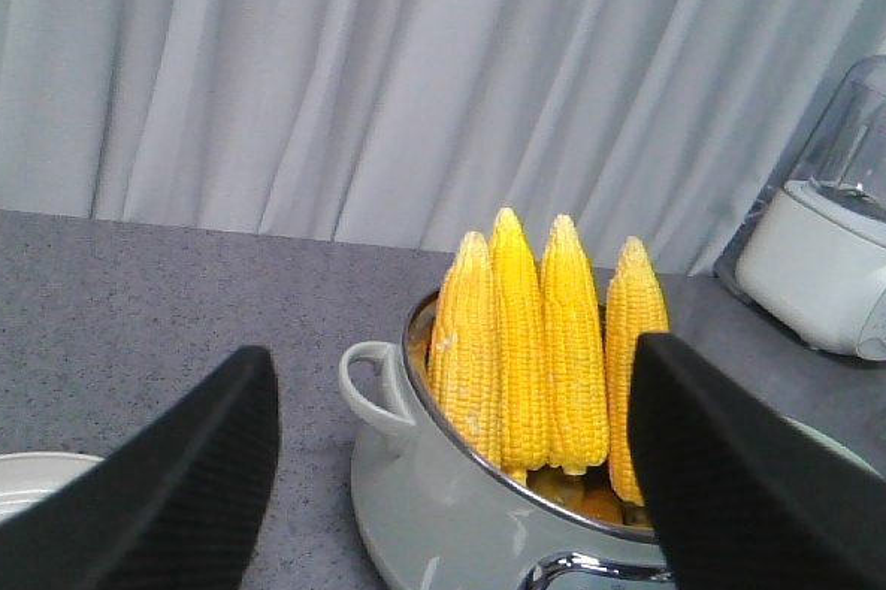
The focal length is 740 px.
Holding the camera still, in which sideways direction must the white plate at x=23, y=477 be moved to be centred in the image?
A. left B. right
B
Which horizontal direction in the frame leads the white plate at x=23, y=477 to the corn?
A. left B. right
B
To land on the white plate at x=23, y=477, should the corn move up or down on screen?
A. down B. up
A
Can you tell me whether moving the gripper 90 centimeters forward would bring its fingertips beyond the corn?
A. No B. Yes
B
